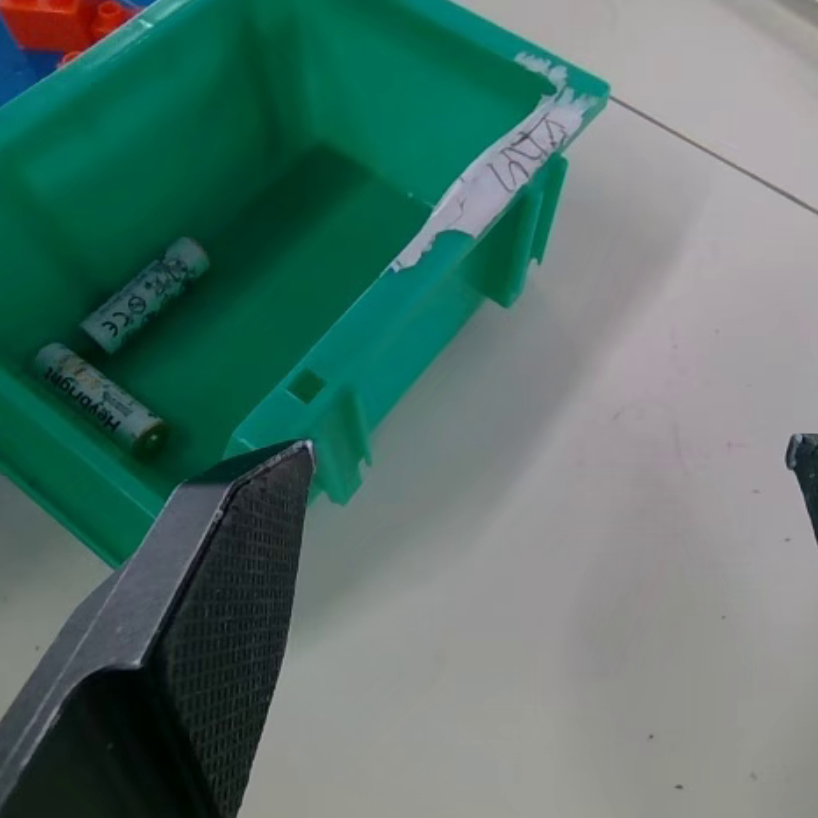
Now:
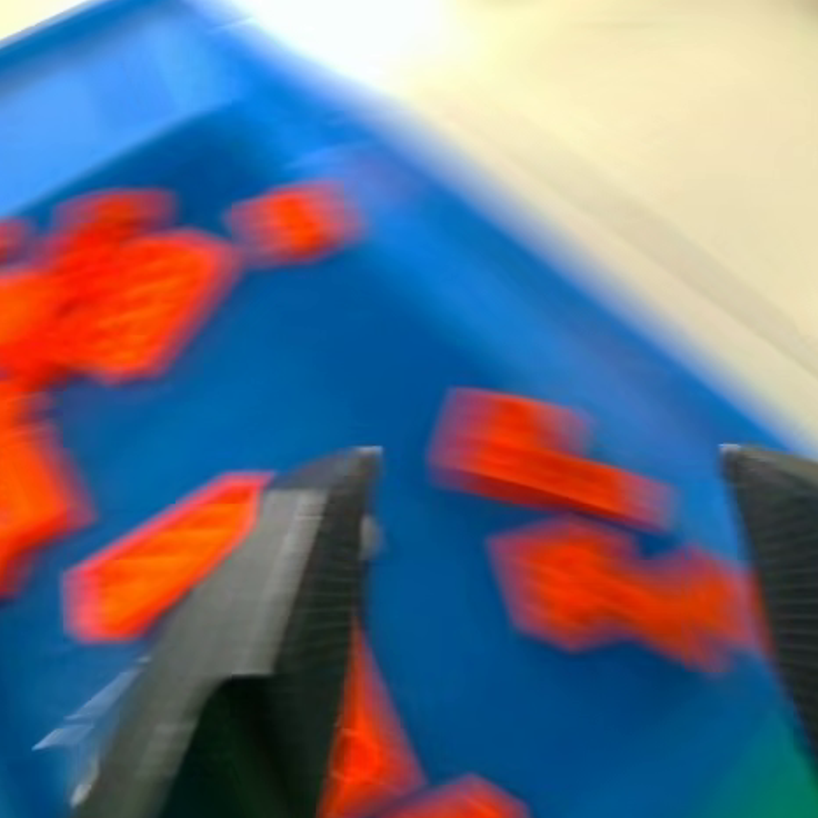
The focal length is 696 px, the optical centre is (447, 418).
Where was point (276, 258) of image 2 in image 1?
out of view
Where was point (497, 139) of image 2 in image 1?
out of view
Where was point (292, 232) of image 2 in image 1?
out of view
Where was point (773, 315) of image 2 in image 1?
out of view
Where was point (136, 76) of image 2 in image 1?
out of view
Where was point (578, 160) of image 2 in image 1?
out of view
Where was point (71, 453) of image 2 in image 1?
out of view
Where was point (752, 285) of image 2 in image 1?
out of view
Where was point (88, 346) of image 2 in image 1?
out of view
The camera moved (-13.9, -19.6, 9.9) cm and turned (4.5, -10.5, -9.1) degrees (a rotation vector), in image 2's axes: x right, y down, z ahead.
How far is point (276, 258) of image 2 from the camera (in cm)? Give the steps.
Match in image 1: out of view, so can't triangulate
Estimated depth ≈ 27.3 cm
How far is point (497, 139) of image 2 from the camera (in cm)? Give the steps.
Match in image 1: out of view, so can't triangulate
Estimated depth ≈ 31.8 cm
